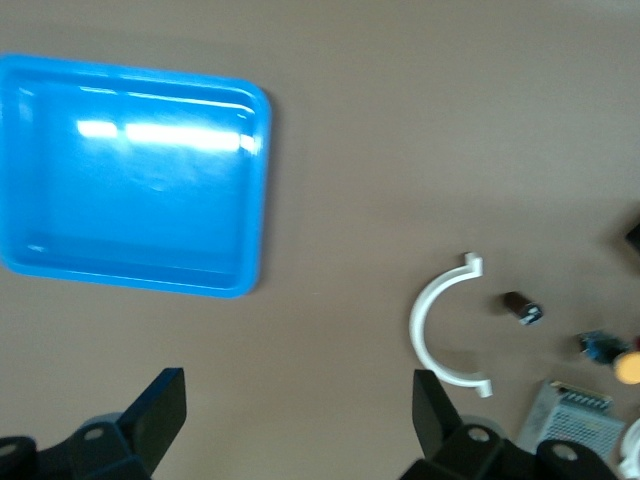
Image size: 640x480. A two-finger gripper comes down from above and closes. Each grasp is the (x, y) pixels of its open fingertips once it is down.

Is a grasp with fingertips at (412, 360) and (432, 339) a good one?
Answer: Yes

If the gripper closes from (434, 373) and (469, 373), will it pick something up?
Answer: No

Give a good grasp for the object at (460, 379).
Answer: [[402, 335], [427, 331]]

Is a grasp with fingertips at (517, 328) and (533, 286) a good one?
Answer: Yes

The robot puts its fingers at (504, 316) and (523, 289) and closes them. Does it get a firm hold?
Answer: Yes

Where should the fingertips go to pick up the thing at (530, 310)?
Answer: [[500, 323], [542, 290]]

